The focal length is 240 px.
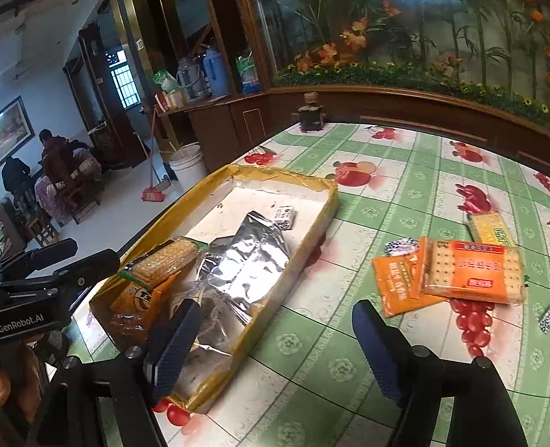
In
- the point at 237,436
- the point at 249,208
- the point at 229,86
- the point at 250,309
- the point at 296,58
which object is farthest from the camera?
the point at 229,86

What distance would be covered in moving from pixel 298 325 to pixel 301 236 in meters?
0.111

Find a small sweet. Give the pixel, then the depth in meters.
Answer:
[285,215], 0.298 meters

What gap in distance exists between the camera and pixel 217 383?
15.3cm

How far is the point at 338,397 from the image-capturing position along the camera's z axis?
14.6cm

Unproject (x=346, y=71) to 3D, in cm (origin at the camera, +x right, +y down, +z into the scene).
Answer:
(36.1, -78.6, 103.3)

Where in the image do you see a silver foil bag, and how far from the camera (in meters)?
(247, 260), 0.221 meters

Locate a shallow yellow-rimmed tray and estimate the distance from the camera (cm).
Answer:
(332,198), 27.6 cm

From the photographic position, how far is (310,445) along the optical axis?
120 mm

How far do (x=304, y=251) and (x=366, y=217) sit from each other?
108 mm

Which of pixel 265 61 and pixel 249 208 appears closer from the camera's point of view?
pixel 249 208

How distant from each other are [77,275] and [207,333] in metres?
0.108

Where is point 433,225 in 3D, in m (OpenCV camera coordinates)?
(0.196, 0.000, 0.257)

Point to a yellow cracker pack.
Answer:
(490, 228)

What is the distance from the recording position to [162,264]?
24.1cm

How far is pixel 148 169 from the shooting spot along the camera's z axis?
9.534 feet

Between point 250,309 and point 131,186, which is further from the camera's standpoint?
point 131,186

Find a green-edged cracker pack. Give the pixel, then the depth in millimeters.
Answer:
(166,260), 248 millimeters

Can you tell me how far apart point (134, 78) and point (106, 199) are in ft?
5.234

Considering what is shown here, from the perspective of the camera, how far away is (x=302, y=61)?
113.3cm

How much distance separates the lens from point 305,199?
333mm

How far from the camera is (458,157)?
0.365m
